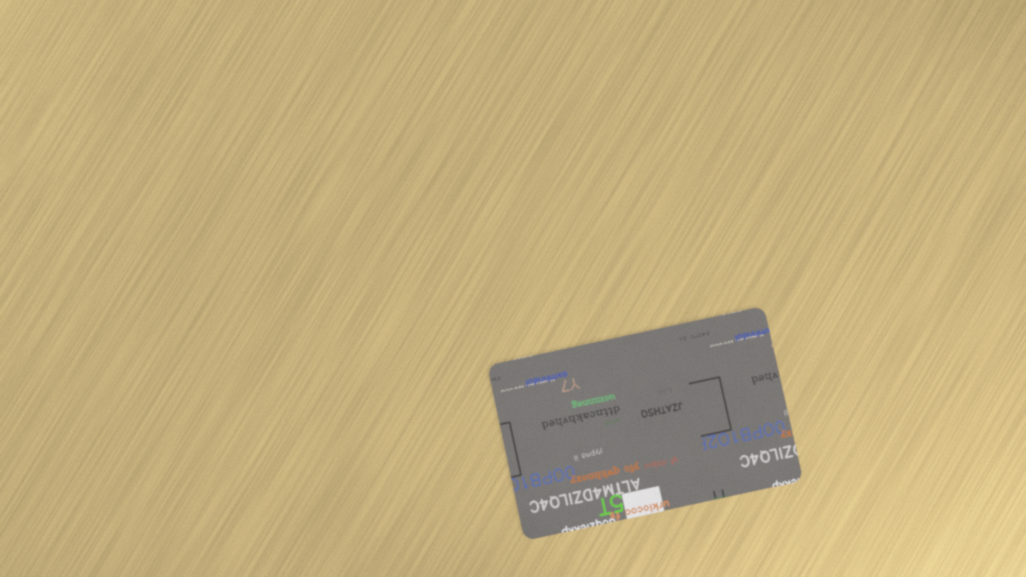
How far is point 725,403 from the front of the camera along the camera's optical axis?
0.501m

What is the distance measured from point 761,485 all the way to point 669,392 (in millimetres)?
39

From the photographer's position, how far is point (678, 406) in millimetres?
501

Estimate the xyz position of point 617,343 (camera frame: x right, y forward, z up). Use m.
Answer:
(0.032, 0.502, -0.017)

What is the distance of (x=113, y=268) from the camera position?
1.655 feet

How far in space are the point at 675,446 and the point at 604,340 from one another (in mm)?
38

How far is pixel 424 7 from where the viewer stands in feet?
1.675

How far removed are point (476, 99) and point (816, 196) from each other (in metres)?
0.108

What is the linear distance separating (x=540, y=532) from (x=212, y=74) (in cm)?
17.2

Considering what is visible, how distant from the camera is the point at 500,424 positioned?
0.500 m

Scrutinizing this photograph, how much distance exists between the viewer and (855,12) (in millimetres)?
511

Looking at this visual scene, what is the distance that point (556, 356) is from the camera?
1.646 ft

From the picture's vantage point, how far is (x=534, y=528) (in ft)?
1.633

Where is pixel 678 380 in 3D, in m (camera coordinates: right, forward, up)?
(0.050, 0.501, -0.028)

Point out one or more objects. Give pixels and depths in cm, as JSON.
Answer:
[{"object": "card", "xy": [644, 423], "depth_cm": 50.0}]
